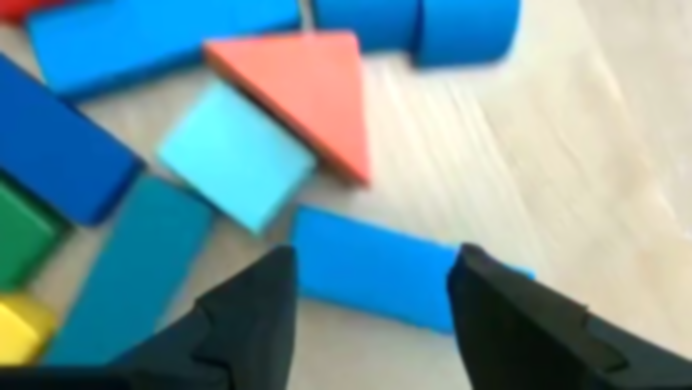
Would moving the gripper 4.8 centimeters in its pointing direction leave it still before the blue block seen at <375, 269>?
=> No.
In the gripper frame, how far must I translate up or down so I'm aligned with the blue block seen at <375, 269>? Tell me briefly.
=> 2.2 centimeters down.
